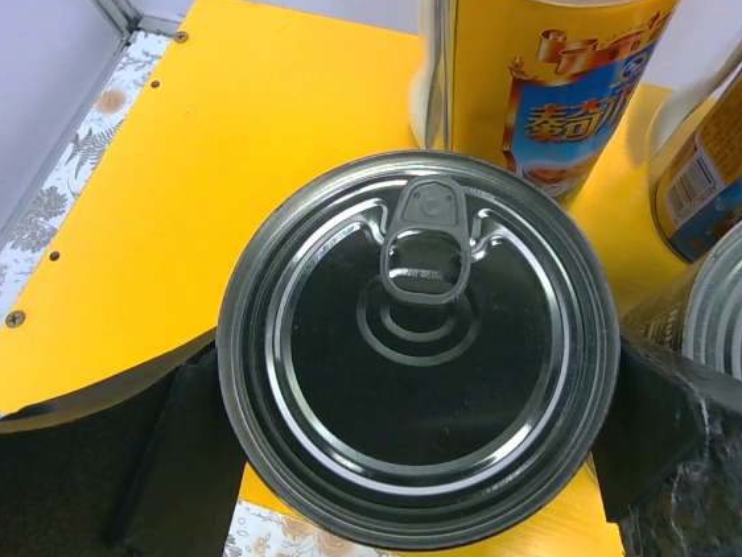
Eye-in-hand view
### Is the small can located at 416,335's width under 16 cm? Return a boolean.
True

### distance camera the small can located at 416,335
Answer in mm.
112 mm

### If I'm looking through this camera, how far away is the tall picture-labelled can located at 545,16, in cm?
11.7 cm

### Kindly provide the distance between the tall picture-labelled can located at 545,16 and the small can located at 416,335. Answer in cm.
7.8 cm

